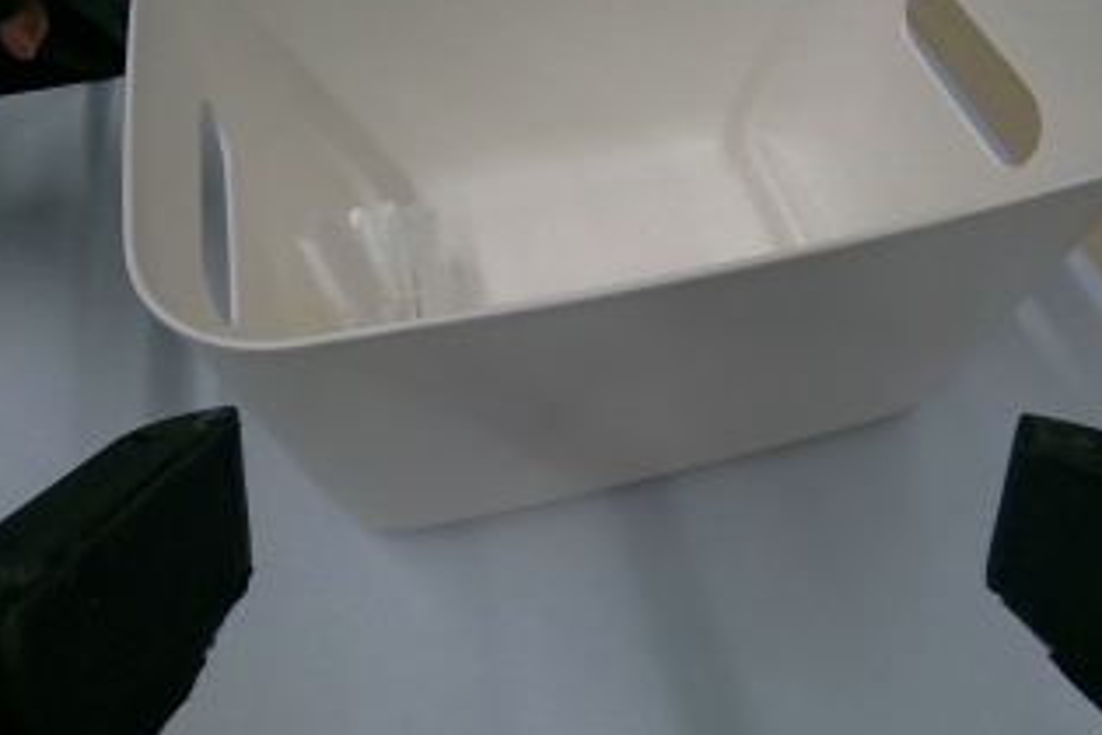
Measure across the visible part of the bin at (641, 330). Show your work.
True size ≈ 23.0 cm
Edge pixels: (124, 241), (1075, 241)
Apparent size = 1075 - 124 = 951 px
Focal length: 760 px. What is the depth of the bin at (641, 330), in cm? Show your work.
Depth = focal length * true size / apparent size = 760 * 23.0 / 951 = 18.4 cm
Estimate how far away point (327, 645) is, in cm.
26.5
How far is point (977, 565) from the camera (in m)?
0.275
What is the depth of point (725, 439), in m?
0.261
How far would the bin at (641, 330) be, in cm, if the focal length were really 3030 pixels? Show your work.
Depth = focal length * true size / apparent size = 3030 * 23.0 / 951 = 73.3 cm
